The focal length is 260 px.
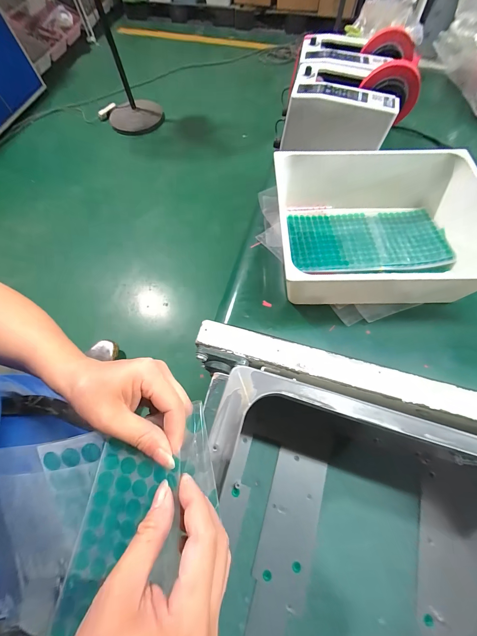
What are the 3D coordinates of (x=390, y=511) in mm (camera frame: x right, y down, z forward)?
(211, 268, 360)

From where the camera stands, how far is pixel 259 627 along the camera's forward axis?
0.316 m

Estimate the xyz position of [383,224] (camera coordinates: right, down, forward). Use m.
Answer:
(0.302, -0.195, 0.540)

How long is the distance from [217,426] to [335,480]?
208 mm

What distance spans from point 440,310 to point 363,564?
41.5 cm

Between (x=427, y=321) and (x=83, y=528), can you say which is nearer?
(x=83, y=528)

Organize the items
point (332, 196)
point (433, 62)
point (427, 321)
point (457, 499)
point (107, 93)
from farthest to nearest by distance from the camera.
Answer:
1. point (107, 93)
2. point (433, 62)
3. point (332, 196)
4. point (427, 321)
5. point (457, 499)

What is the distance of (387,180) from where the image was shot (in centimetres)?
53.2

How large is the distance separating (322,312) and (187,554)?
400 mm

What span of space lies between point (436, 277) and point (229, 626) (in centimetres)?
52.5

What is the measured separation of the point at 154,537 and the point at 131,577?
19 millimetres

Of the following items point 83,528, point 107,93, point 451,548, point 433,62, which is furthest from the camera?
point 107,93

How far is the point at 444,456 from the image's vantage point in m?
0.374

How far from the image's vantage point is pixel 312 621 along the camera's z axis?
318 millimetres

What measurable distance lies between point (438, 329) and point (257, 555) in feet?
1.487

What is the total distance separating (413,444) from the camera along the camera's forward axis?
0.380 meters

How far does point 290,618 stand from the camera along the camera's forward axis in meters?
0.318

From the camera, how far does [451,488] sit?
367 mm

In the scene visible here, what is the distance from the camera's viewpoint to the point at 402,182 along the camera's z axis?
1.761 ft

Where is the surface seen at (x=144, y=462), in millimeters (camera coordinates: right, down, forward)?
(-70, 107, 193)

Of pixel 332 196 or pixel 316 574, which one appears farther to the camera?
pixel 332 196

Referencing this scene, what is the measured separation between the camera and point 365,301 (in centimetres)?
46.9

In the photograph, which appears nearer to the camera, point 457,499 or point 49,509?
point 49,509
